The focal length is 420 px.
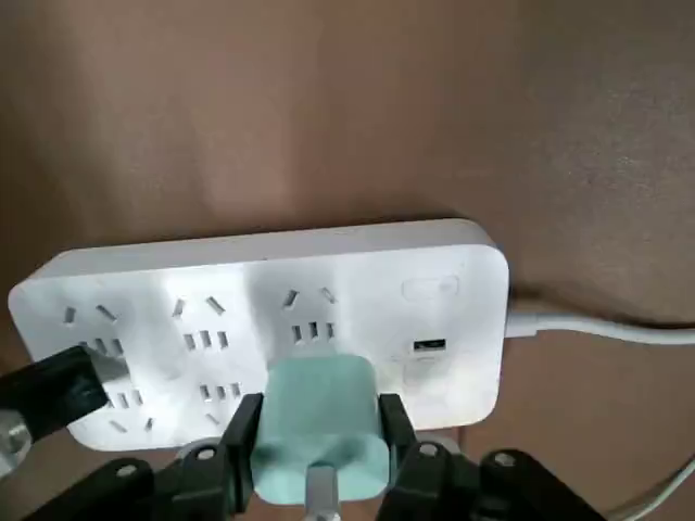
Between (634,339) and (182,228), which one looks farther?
(634,339)

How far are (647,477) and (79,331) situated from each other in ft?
1.018

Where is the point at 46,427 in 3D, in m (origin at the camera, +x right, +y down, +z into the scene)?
(-0.104, 0.057, 0.144)

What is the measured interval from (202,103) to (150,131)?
0.87 inches

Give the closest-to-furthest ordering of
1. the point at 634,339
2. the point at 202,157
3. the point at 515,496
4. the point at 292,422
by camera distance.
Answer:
the point at 515,496 < the point at 292,422 < the point at 202,157 < the point at 634,339

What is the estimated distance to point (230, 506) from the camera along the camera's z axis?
0.105m

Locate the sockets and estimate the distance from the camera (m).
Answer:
[214,340], 0.159 m

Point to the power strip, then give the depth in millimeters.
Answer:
(251, 294), 151 millimeters

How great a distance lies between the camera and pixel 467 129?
156 mm

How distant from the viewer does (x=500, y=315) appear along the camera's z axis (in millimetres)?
158

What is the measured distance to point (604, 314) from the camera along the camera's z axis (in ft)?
0.642

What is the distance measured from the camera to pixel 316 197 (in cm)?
16.5

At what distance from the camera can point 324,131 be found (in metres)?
0.154

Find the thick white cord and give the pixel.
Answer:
(608, 329)

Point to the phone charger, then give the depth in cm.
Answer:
(319, 434), 12.5 cm

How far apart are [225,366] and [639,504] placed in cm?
27.1

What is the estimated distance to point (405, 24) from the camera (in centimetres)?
14.0

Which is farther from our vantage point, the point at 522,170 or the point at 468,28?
the point at 522,170

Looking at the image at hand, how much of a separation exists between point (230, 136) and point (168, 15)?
42 millimetres

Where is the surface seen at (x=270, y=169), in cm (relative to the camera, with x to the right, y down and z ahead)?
(-3.0, -3.5, 15.9)

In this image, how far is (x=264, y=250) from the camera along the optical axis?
0.154 metres
